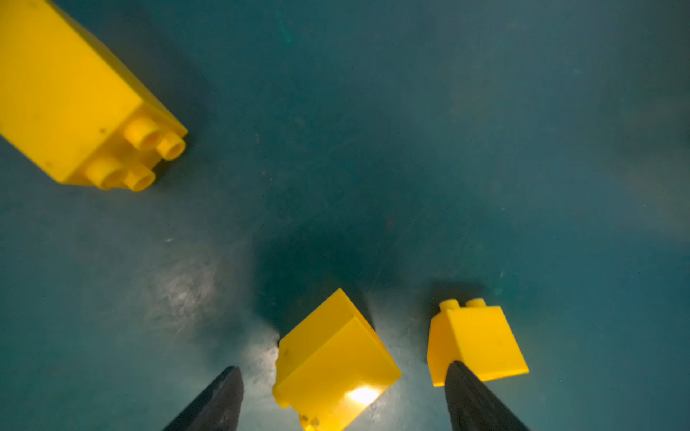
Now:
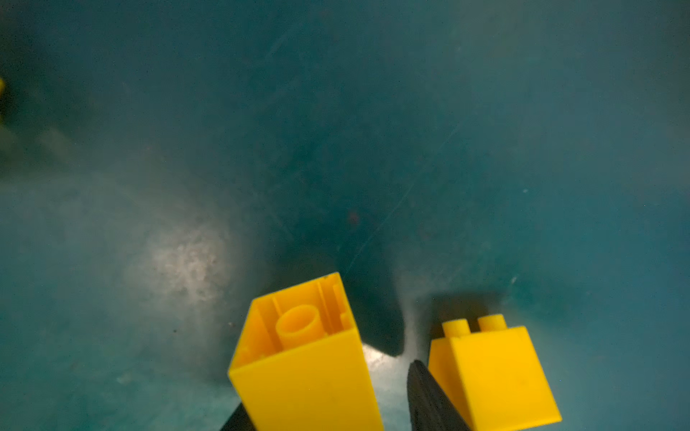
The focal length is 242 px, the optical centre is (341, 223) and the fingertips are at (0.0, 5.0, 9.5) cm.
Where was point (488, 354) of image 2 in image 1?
[474, 322]
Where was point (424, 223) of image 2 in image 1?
[436, 229]
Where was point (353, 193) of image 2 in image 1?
[389, 206]
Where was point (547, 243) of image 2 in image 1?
[522, 248]
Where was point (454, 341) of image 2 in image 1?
[449, 311]
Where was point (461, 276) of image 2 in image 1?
[462, 269]
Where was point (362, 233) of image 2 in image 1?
[395, 235]
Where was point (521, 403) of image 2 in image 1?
[498, 357]
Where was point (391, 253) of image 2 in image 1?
[414, 249]
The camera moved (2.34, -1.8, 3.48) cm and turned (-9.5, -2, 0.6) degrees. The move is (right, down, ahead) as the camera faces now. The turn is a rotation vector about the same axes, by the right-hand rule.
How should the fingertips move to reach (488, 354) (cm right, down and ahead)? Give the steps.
Match in image 1: (474, 322)
Lens distortion: small
With the camera's turn undone = (474, 322) rotated by (9.5, 2, -0.6) degrees = (479, 278)
Parallax in y = 278 − 354 = -76 px
Pixels from centre = 278 − 223 = 55 px
Depth = (focal length × move down − pixels from centre × move ahead) / parallax = (242 × (-1.8) − 55 × 3.48) / (-76) = (-435.6 − 191.4) / (-76) = -627 / (-76) = 8.2 cm
Right of the camera ≈ 5.0 cm
Down from the camera ≈ 4.2 cm
From the fingertips = (right, down, depth) − fingertips = (5.0, 4.2, 8.2) − (0.0, 5.0, 9.5) = (5.0, -0.8, -1.3) cm
Is that point where the fingertips would close? no
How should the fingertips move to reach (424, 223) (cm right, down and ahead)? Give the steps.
Match in image 1: (436, 229)
Lens distortion: small
With the camera's turn undone = (436, 229) rotated by (9.5, 2, -0.6) degrees = (447, 187)
Parallax in y = 187 − 223 = -36 px
Pixels from centre = 187 − 223 = -36 px
Depth = (focal length × move down − pixels from centre × move ahead) / parallax = (242 × (-1.8) − (-36) × 3.48) / (-36) = (-435.6 − (-125.28)) / (-36) = -310.32 / (-36) = 8.6 cm
Right of the camera = (x − centre x) × depth / focal length = (424 − 341) × 8.6 / 242 = 2.9 cm
Down from the camera = (y − centre y) × depth / focal length = (223 − 223) × 8.6 / 242 = 0.0 cm
From the fingertips = (right, down, depth) − fingertips = (2.9, 0.0, 8.6) − (0.0, 5.0, 9.5) = (2.9, -5.0, -0.9) cm
Is that point where the fingertips would close? no
